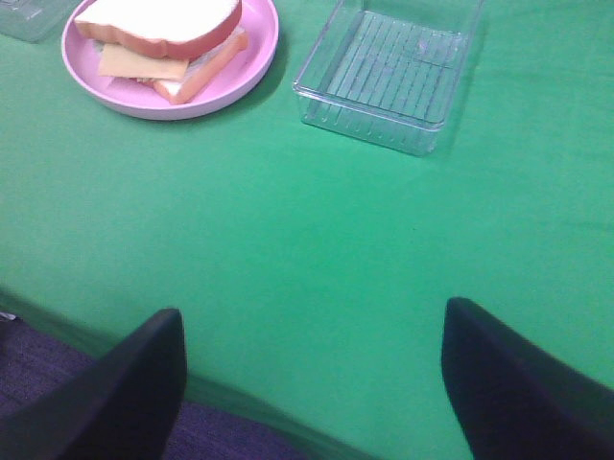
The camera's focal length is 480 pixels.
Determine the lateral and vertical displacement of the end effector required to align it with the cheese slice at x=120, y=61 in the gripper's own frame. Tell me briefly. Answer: Jog 166 mm to the left and 44 mm up.
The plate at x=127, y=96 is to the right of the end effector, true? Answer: No
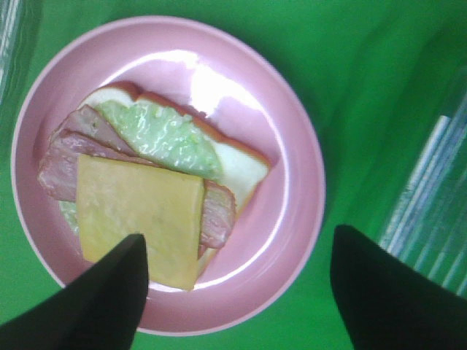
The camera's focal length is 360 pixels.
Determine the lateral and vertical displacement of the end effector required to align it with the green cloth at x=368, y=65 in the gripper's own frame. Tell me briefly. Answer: Jog 89 mm to the right and 46 mm up.
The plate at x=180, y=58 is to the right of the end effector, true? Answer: No
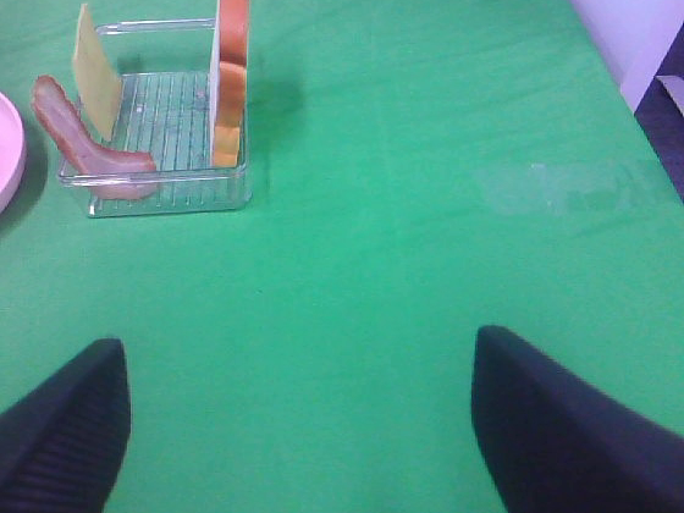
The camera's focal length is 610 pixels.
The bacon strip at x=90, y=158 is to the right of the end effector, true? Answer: No
